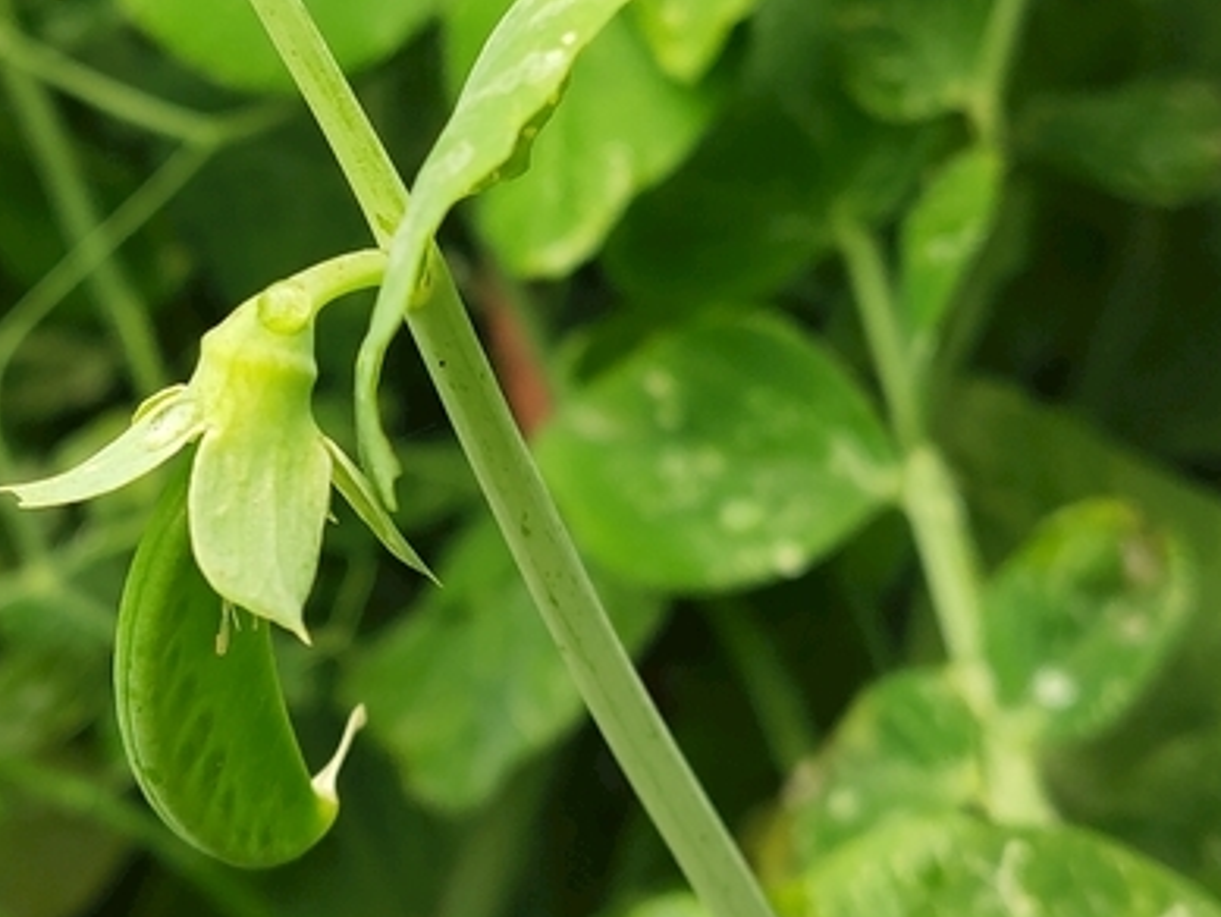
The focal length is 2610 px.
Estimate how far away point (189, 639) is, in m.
0.129
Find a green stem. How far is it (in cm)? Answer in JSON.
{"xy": [554, 548], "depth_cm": 14.1}
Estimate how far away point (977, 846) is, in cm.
20.7
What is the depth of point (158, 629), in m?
0.127
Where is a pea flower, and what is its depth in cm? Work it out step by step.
Position in the image: (249, 450)
Edge pixels: (211, 585), (318, 262)
Apparent size = sqrt((318 - 211)**2 + (585 - 262)**2) = 340 px
True size ~ 1.6 cm
Distance from the camera = focal length * true size / apparent size = 2610 * 1.6 / 340 = 12.3 cm
